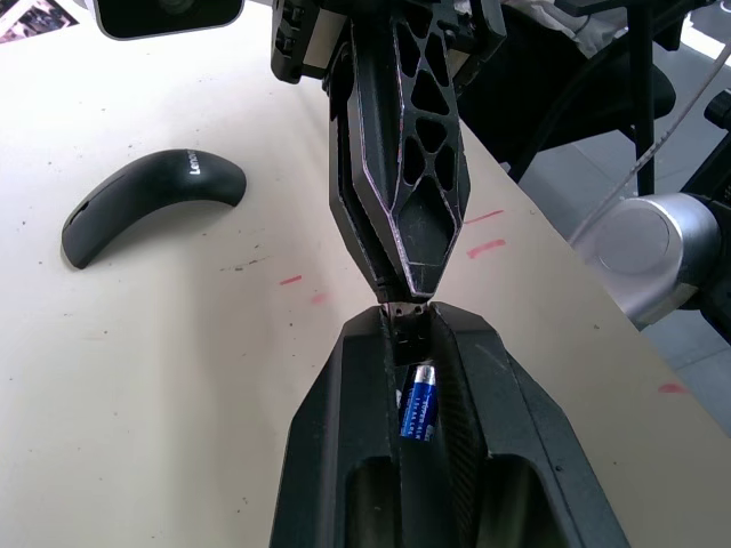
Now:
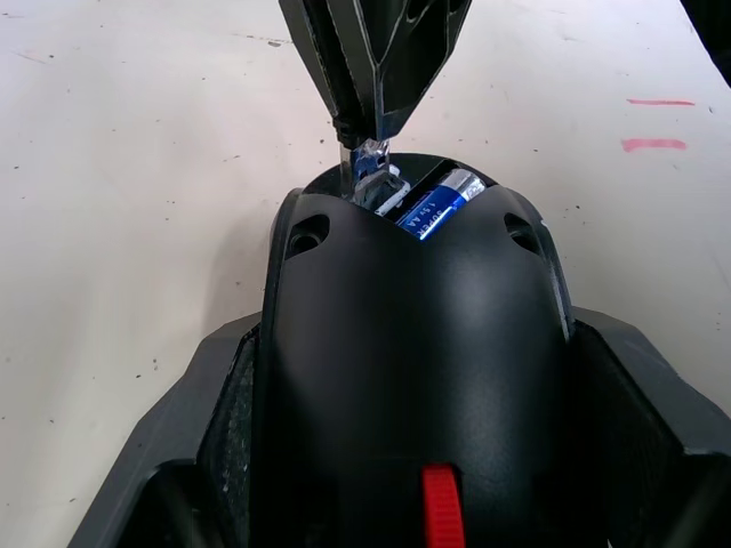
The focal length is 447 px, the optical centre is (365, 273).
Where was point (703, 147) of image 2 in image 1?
[515, 238]
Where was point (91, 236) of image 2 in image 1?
[176, 442]
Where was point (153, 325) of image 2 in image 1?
[234, 481]
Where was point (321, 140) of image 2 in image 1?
[289, 327]
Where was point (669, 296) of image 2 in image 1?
[518, 344]
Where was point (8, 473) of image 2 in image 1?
out of view
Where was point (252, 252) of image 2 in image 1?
[274, 414]
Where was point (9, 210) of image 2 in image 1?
[120, 445]
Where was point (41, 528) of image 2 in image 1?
out of view
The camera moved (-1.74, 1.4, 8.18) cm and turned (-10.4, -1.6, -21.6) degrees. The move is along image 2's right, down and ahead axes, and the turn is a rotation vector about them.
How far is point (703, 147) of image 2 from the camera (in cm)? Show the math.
Same point in image 1: (515, 238)
Lens distortion: too large to triangulate
Estimated depth ~ 14.3 cm
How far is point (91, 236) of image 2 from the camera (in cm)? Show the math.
Same point in image 1: (176, 442)
Lens distortion: small
Without the rotation = (176, 442) rotated by (10.4, 1.6, 21.6) degrees = (165, 281)
Shift in x = 165 - 91 = 74 px
Pixels from centre = 165 - 365 = -200 px
Depth = (focal length * move right - pixels from centre * move ahead) / shift = (447 * (-1.74) - (-200) * 8.18) / 74 = (-777.78 - (-1636)) / 74 = 858.22 / 74 = 11.6 cm
